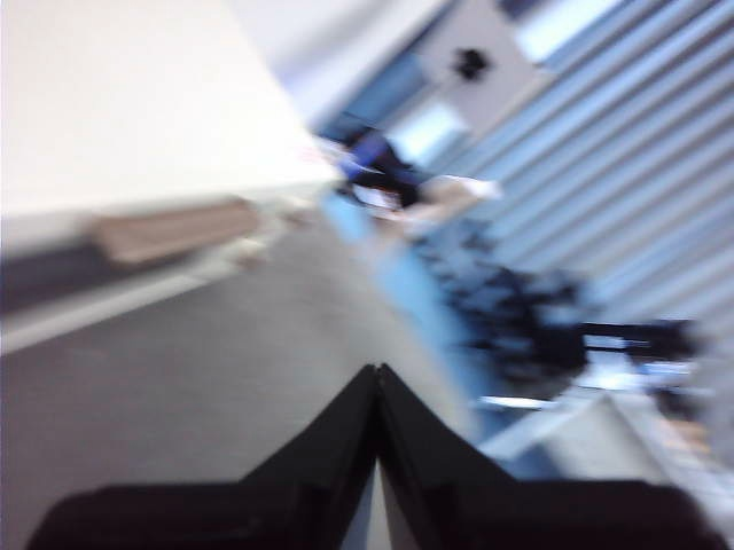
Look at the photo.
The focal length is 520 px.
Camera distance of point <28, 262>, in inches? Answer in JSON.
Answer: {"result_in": 10.2}
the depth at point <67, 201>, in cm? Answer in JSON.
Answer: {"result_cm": 23.4}
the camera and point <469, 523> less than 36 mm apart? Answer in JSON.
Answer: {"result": false}
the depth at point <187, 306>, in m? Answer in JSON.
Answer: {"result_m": 0.541}
